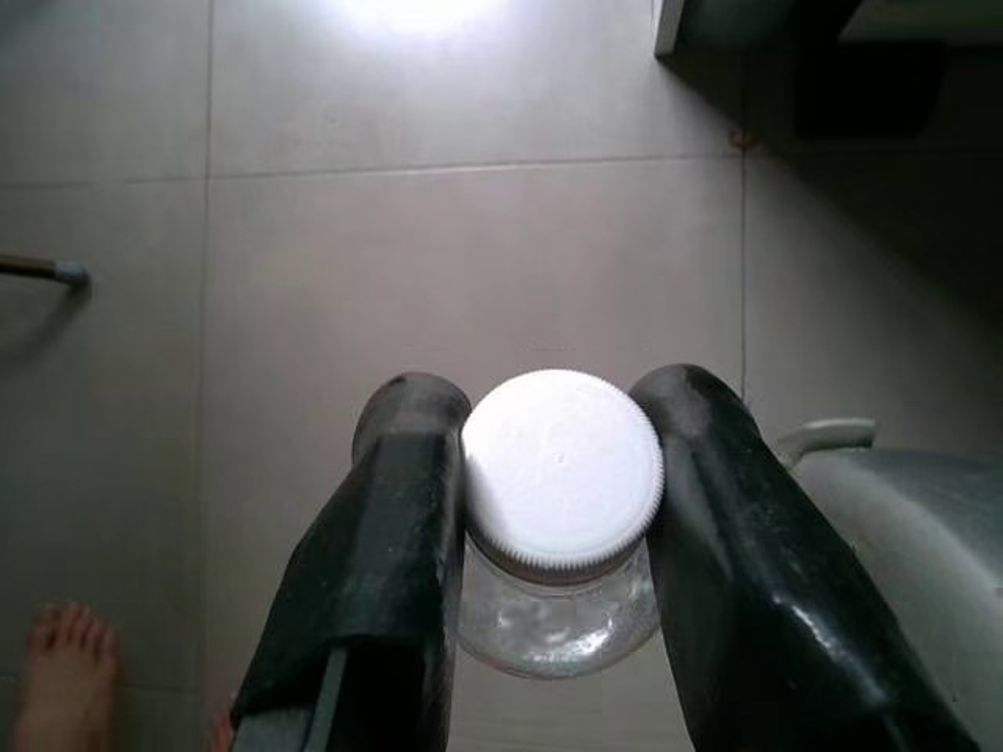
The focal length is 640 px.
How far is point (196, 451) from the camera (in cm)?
73.3
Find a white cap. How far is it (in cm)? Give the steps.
Pixel: (561, 450)
Edge pixels: (556, 371), (572, 577)
Size in the image = sqrt((572 - 556)^2 + (577 - 371)^2) = 207 px
Physical size ≈ 2.8 cm
Depth = focal length * physical size / size in the image = 640 * 2.8 / 207 = 8.7 cm
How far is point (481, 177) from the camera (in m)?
0.67
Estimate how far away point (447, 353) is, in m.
0.67
